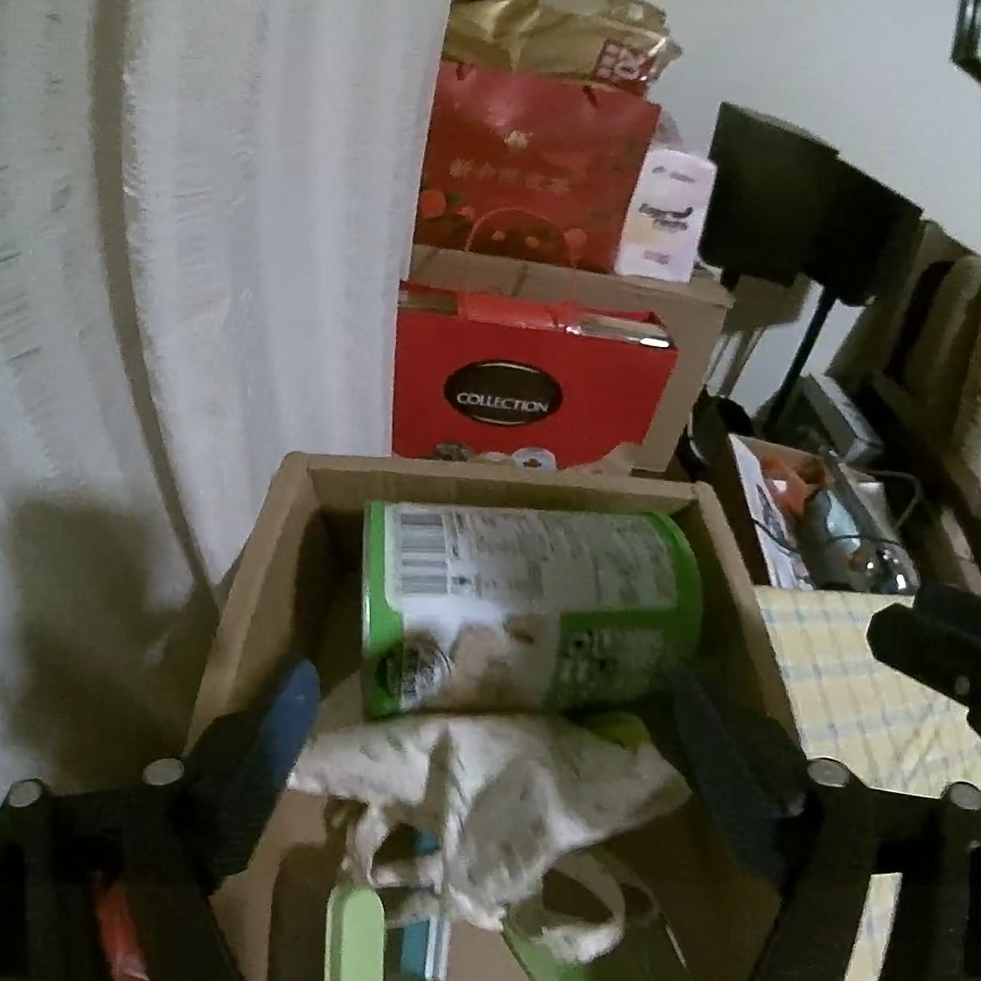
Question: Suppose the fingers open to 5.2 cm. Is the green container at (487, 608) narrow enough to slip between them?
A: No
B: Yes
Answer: A: No

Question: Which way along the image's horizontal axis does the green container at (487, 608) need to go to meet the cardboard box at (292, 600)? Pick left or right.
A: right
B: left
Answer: B: left

